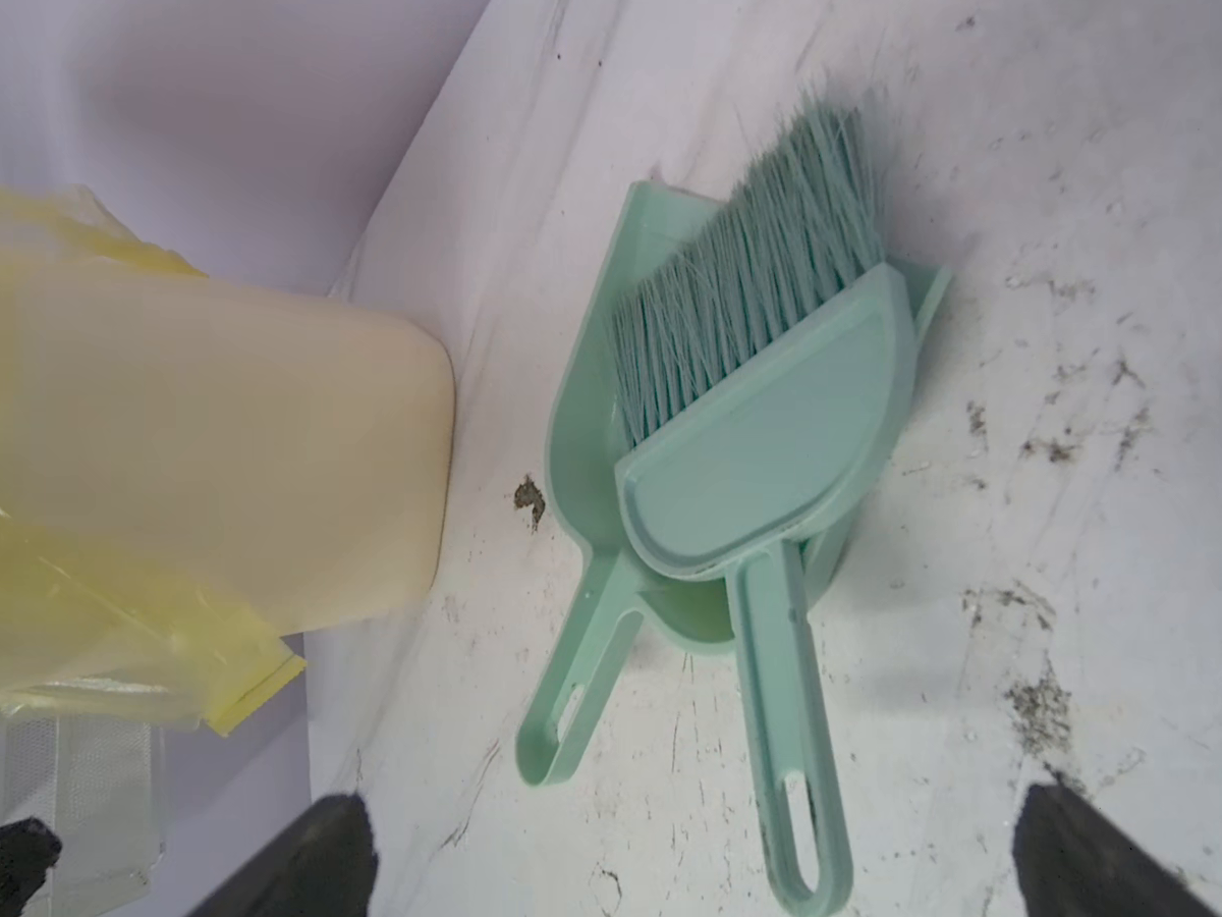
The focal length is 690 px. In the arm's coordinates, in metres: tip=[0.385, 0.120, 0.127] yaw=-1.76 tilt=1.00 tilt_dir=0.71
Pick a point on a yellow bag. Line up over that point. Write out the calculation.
Yellow bag: at (93, 435)
Going straight down, the gripper lands at: (1036, 683)
Offset right in the picture ≈ -0.331 m
Offset up in the picture ≈ 0.069 m
Picture right, in the arm's axes = (cos(yaw), sin(yaw)) = (cos(-1.76), sin(-1.76)) = (-0.188, -0.982)
Picture up, in the arm's axes = (-sin(yaw), cos(yaw)) = (0.982, -0.188)
Move = offset right × picture right + offset up × picture up = -0.331 × (-0.188, -0.982) + 0.069 × (0.982, -0.188) = (0.130, 0.312) m
New position = tip + move = (0.385, 0.120) + (0.130, 0.312) = (0.515, 0.432) m
Distance to move = √(0.130² + 0.312²) = 0.338 m
Lined up already (within 0.02 m)? 0.338 ≥ 0.02, so no
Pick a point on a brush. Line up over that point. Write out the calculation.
Brush: at (766, 435)
Going straight down, the gripper lands at: (1036, 683)
Offset right in the picture ≈ -0.064 m
Offset up in the picture ≈ 0.059 m
Picture right, in the arm's axes = (cos(yaw), sin(yaw)) = (cos(-1.76), sin(-1.76)) = (-0.188, -0.982)
Picture up, in the arm's axes = (-sin(yaw), cos(yaw)) = (0.982, -0.188)
Move = offset right × picture right + offset up × picture up = -0.064 × (-0.188, -0.982) + 0.059 × (0.982, -0.188) = (0.070, 0.052) m
New position = tip + move = (0.385, 0.120) + (0.070, 0.052) = (0.455, 0.172) m
Distance to move = √(0.070² + 0.052²) = 0.087 m
Lined up already (within 0.02 m)? 0.087 ≥ 0.02, so no
